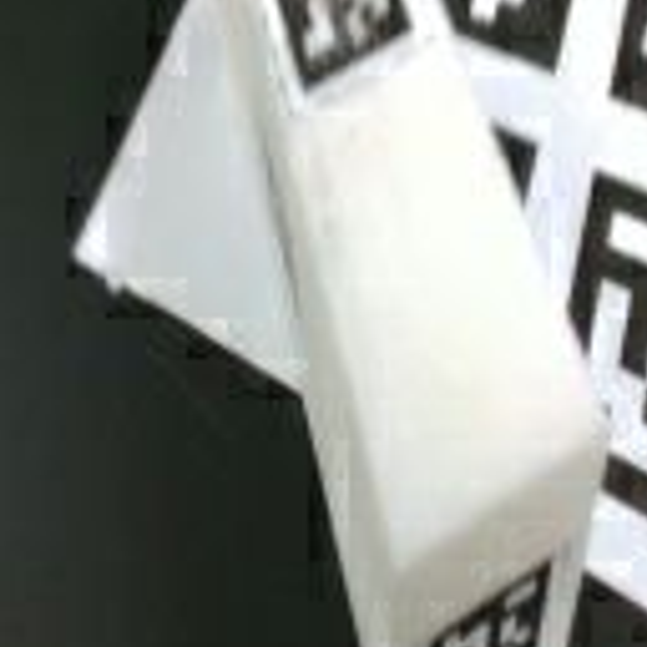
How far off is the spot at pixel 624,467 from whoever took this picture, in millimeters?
168 mm from the camera.

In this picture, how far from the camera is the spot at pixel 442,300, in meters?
Approximately 0.116 m.

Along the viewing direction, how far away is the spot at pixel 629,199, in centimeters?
About 19.1 cm.

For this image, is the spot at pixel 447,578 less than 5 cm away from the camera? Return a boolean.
false

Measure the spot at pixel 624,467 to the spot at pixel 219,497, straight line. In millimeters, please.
It's about 85 mm.

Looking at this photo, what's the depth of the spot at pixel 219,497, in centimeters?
Close to 17.3 cm.

